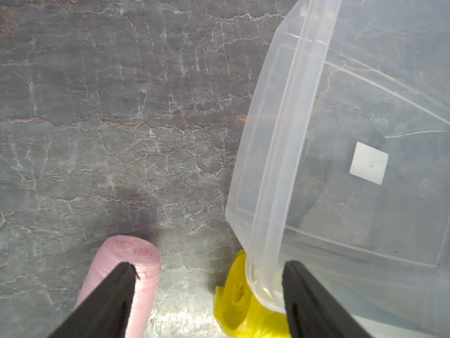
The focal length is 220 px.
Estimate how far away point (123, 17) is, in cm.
17.3
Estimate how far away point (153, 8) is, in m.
0.178
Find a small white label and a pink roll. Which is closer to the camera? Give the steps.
Small white label: at (368, 166), depth ≈ 22.0 cm
Pink roll: at (121, 249), depth ≈ 14.2 cm
Comparison: 14.2 < 22.0
Answer: pink roll
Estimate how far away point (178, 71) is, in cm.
18.2
